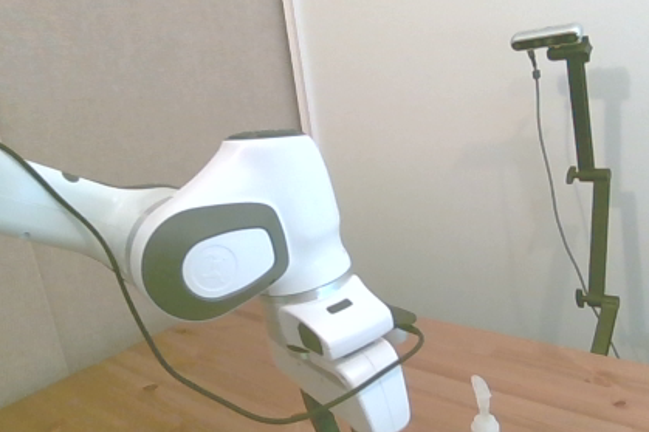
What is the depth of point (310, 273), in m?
0.497
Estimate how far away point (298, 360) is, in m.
0.576
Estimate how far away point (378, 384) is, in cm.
47.5
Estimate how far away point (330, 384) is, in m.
0.524
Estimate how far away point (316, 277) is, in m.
0.498
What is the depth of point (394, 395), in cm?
48.1
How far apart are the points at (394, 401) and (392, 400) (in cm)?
0.2
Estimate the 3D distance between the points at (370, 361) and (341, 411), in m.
0.074
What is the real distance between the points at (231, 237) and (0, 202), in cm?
18.0
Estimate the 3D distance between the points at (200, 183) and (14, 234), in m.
0.155
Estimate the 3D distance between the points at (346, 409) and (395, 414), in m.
0.049
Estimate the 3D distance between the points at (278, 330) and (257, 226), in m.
0.114
